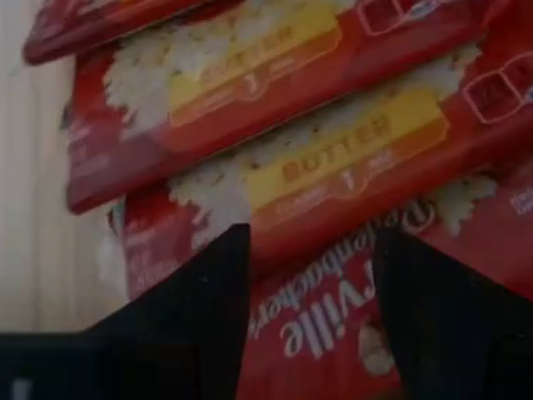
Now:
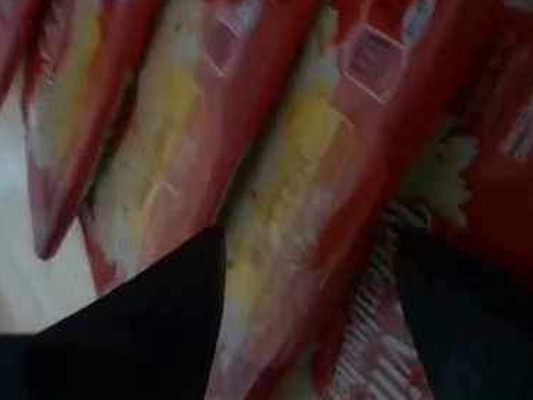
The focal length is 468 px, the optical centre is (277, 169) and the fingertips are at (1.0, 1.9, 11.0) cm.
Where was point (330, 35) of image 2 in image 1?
[466, 62]
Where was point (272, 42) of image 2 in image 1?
[426, 39]
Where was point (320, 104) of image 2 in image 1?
[428, 98]
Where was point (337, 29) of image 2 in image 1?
[474, 62]
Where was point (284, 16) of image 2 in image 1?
[446, 29]
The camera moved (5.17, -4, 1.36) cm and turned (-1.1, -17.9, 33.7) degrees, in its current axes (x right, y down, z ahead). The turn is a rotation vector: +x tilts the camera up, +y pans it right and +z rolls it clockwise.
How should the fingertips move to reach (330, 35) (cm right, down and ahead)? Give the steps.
Match in image 1: (466, 62)
Lens distortion: small
Corrected for the turn = (466, 62) rotated by (1.1, 17.9, -33.7) degrees = (539, -115)
Parallax in x = 539 - 330 = 209 px
Pixels from centre = 539 - 277 = 262 px
Depth = (focal length · move right - pixels from centre · move ahead) / parallax = (468 · 5.17 - 262 · 1.36) / 209 = (2419.56 - 356.32) / 209 = 2063.24 / 209 = 9.9 cm
Right of the camera = (x - centre x) · depth / focal length = (330 - 277) · 9.9 / 468 = 1.1 cm
Down from the camera = (y - centre y) · depth / focal length = (35 - 169) · 9.9 / 468 = -2.8 cm
Offset = (right, down, depth) - fingertips = (1.1, -2.8, 9.9) - (1.0, 1.9, 11.0) = (0.1, -4.7, -1.1) cm
Would the fingertips close on that exact spot? no
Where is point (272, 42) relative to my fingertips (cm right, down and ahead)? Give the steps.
Match in image 1: (426, 39)
Lens distortion: small
Corrected for the turn = (426, 39) rotated by (1.1, 17.9, -33.7) degrees = (481, -103)
Parallax in x = 481 - 272 = 209 px
Pixels from centre = 481 - 277 = 204 px
Depth = (focal length · move right - pixels from centre · move ahead) / parallax = (468 · 5.17 - 204 · 1.36) / 209 = (2419.56 - 277.44) / 209 = 2142.12 / 209 = 10.2 cm
Right of the camera = (x - centre x) · depth / focal length = (272 - 277) · 10.2 / 468 = -0.1 cm
Down from the camera = (y - centre y) · depth / focal length = (42 - 169) · 10.2 / 468 = -2.8 cm
Offset = (right, down, depth) - fingertips = (-0.1, -2.8, 10.2) - (1.0, 1.9, 11.0) = (-1.1, -4.7, -0.8) cm
Would the fingertips close on that exact spot? no
